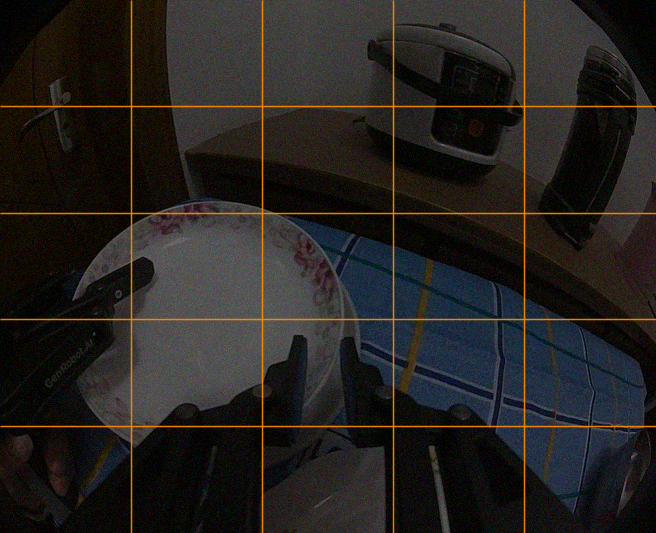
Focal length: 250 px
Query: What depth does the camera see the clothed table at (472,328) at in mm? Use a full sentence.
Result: The clothed table at (472,328) is at a depth of 182 millimeters.
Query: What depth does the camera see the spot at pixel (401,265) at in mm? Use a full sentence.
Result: The camera's distance to the spot at pixel (401,265) comes out to 226 millimeters.
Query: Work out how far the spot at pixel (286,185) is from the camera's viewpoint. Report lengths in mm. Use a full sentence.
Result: In camera coordinates, the spot at pixel (286,185) has a depth of 292 millimeters.
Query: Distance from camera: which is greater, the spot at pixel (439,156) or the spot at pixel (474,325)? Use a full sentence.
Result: From the camera's viewpoint, the farther of the spot at pixel (439,156) and the spot at pixel (474,325) is the spot at pixel (439,156).
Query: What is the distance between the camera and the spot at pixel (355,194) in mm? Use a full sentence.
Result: The spot at pixel (355,194) appears at a camera distance of 260 millimeters.
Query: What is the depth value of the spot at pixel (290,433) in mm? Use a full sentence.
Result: The camera sees the spot at pixel (290,433) at a depth of 63 millimeters.
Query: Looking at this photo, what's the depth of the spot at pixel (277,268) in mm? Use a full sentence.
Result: Along the camera's viewing axis, the spot at pixel (277,268) is 178 millimeters out.
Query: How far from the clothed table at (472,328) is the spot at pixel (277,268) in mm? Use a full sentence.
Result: Going straight from the spot at pixel (277,268) to the clothed table at (472,328) covers 167 millimeters.
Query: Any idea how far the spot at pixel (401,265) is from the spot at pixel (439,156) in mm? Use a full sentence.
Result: From the spot at pixel (401,265) to the spot at pixel (439,156) it is 152 millimeters.
